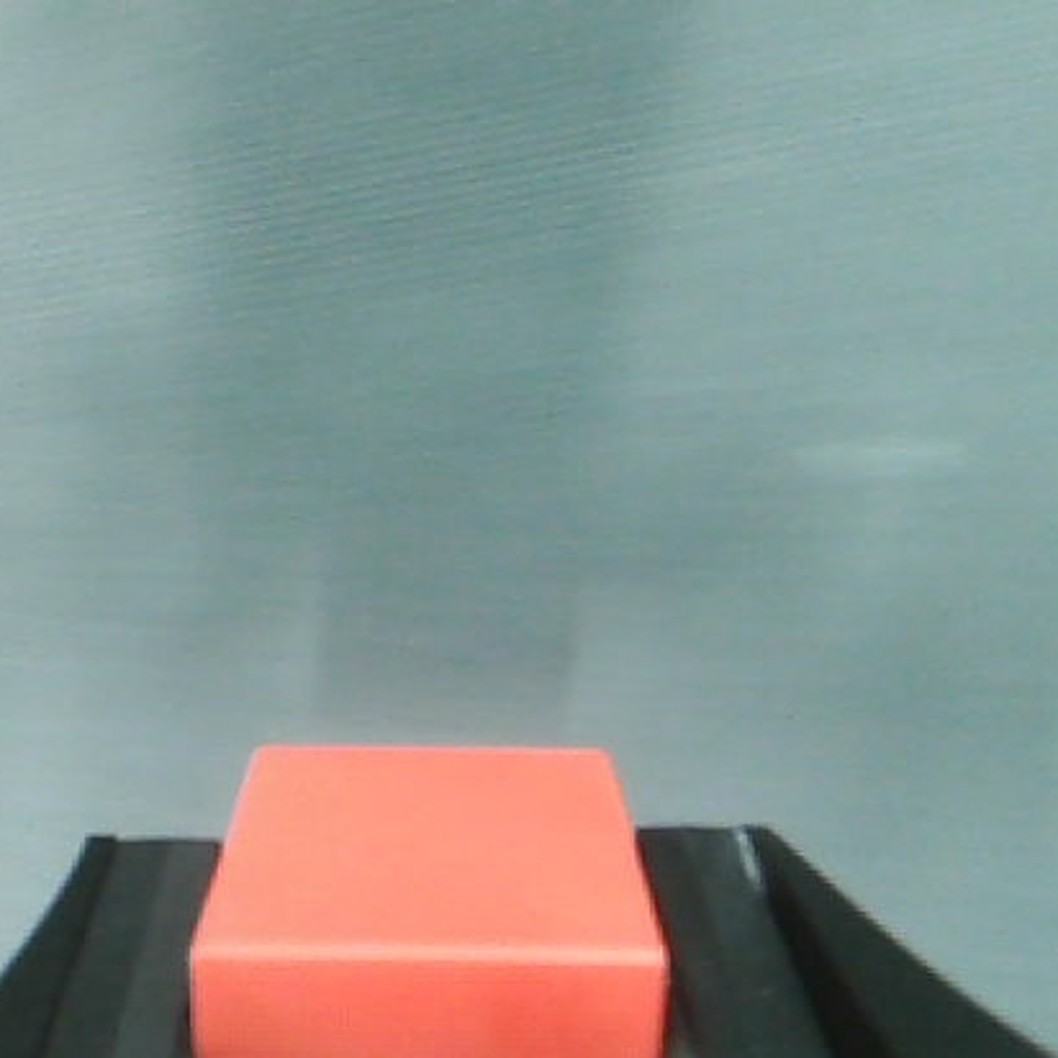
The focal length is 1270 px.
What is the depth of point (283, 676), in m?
0.174
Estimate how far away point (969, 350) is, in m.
0.163
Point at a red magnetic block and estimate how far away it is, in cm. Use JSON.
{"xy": [427, 951], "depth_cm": 9.0}
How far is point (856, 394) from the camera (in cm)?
16.4
